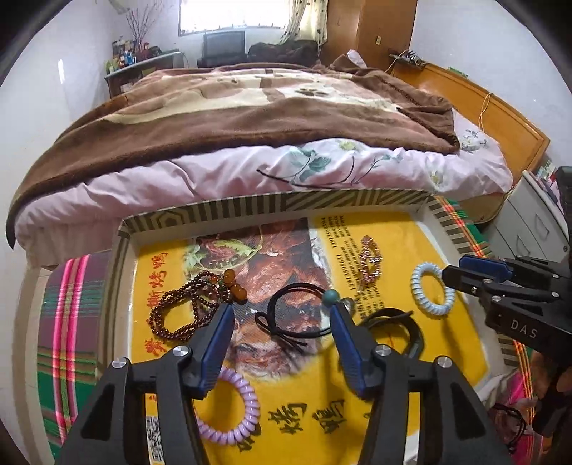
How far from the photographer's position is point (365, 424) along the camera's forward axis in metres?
0.107

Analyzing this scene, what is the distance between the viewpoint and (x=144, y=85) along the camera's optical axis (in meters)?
0.543

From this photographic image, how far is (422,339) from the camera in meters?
0.126

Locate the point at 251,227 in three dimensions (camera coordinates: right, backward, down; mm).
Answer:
(-29, -200, -21)

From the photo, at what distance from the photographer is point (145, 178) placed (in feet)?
1.063

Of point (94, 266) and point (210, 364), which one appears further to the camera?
point (94, 266)

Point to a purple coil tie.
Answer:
(232, 411)

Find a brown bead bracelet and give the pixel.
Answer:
(182, 308)

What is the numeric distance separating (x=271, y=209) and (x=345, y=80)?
1.394 metres

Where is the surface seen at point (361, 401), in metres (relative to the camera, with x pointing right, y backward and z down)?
(0.054, -0.117, 0.103)

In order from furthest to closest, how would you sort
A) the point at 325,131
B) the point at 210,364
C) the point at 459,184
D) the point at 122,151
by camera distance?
the point at 459,184
the point at 325,131
the point at 122,151
the point at 210,364

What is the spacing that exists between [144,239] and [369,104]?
0.953 m

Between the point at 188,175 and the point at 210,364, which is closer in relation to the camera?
the point at 210,364

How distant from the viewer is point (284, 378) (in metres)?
0.126

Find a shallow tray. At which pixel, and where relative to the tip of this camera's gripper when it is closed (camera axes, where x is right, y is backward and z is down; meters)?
(229, 211), offset (-0.046, -0.054, -0.068)

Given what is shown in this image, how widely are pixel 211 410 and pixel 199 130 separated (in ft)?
1.627

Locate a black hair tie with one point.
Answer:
(286, 322)

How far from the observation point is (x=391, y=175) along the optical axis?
40.6 centimetres

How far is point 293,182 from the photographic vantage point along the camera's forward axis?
0.378 metres

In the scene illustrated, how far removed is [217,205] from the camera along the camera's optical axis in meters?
0.177

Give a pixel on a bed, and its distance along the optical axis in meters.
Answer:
[250, 107], 0.521 meters

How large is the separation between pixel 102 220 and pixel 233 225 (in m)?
0.335
